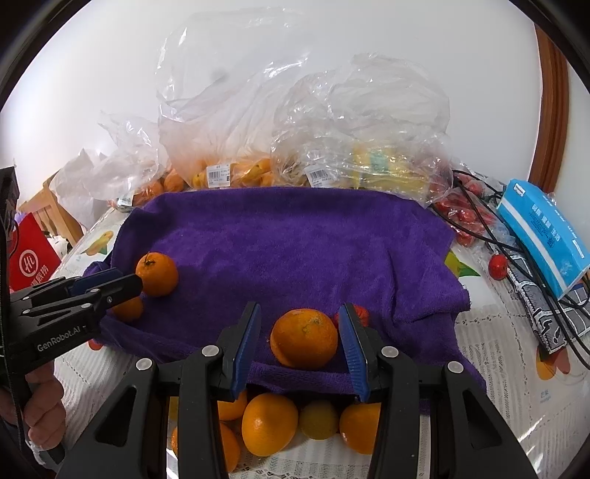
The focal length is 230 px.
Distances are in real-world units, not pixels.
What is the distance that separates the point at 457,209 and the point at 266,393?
273mm

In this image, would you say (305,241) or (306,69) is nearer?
(305,241)

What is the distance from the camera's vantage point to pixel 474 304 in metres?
0.159

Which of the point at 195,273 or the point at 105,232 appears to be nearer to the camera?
the point at 195,273

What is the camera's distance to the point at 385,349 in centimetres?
7.6

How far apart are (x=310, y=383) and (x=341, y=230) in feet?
0.564

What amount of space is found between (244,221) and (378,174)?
6.62 inches

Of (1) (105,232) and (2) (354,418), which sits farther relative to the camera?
(1) (105,232)

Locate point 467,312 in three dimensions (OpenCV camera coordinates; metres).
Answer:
(0.150, 0.055, 0.157)

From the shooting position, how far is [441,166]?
18.4 cm

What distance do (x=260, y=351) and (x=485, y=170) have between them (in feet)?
1.683

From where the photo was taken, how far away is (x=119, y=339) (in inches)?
5.15

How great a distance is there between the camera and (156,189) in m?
0.344

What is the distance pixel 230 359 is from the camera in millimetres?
72

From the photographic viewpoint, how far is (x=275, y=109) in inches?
9.42

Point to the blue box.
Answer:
[542, 228]

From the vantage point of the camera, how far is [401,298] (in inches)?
6.46

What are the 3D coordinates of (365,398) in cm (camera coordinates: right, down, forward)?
(2.2, 5.0, 6.3)
